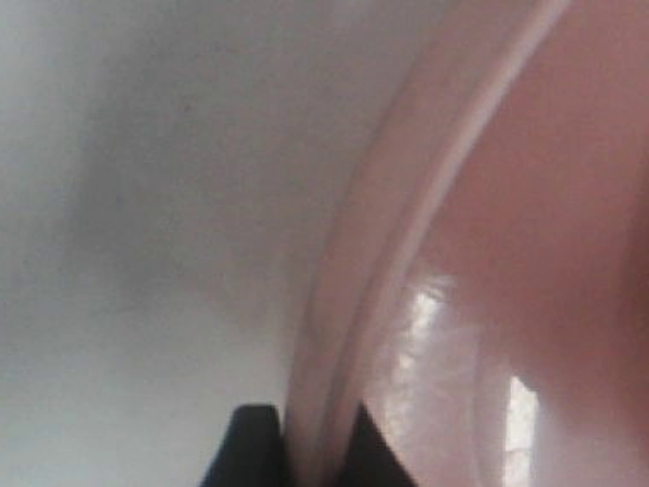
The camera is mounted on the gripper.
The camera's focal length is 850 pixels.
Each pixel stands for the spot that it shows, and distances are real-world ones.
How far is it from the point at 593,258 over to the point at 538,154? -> approx. 0.9 inches
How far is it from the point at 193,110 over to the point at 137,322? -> approx. 1.4 inches
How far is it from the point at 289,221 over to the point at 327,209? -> approx. 0.3 inches
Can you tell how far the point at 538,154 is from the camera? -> approx. 5.0 inches
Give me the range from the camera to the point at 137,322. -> approx. 5.5 inches
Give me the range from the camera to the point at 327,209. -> approx. 5.9 inches
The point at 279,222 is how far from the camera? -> approx. 5.7 inches
